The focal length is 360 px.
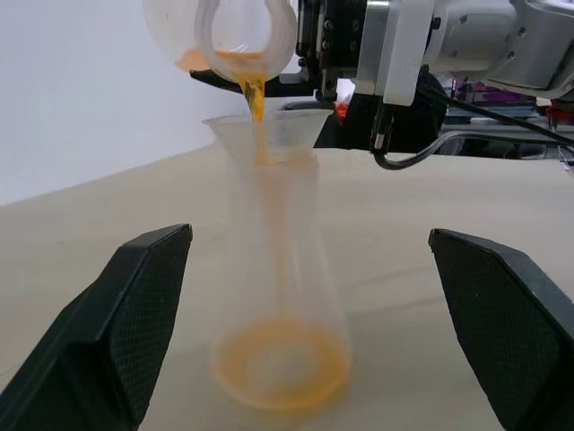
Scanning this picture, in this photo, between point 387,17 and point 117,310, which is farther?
point 387,17

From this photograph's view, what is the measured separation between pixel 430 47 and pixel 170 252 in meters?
0.19

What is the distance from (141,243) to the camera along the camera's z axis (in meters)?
0.08

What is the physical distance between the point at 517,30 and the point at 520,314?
221 millimetres

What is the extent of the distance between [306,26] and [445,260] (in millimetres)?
168

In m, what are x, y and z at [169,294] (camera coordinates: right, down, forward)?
(-0.028, 0.018, 0.083)

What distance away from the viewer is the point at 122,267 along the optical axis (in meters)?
0.07

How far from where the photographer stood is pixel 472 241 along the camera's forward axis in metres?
0.09

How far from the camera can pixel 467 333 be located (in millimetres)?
81

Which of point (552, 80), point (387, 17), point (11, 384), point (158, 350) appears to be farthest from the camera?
point (552, 80)

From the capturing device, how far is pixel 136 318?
0.215 feet

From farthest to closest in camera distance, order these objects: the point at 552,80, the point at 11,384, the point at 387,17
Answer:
the point at 552,80 > the point at 387,17 > the point at 11,384

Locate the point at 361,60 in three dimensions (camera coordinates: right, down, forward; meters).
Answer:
(0.038, -0.080, 0.180)

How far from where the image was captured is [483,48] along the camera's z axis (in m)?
0.21

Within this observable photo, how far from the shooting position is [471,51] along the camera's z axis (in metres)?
0.22

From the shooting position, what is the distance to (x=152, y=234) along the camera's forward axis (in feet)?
0.29

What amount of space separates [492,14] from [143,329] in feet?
0.81

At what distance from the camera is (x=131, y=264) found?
0.229 ft

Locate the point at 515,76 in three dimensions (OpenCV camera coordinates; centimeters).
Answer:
(14.9, -9.2, 22.8)

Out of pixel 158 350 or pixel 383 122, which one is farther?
pixel 383 122

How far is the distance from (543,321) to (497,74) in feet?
0.73

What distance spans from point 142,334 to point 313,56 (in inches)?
7.44
